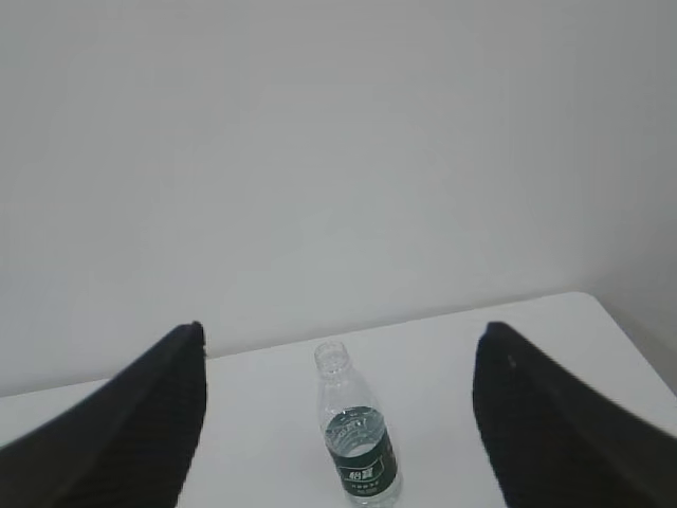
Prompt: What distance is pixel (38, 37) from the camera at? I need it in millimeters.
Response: It's 564 millimeters away.

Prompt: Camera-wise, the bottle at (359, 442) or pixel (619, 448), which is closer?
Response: Pixel (619, 448) is the nearer one.

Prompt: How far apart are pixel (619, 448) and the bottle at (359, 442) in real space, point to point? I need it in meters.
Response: Roughly 0.423 meters.

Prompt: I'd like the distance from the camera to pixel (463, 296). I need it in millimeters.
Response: Roughly 749 millimeters from the viewpoint.

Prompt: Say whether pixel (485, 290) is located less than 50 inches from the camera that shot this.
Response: yes

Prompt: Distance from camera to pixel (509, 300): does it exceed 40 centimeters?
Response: yes

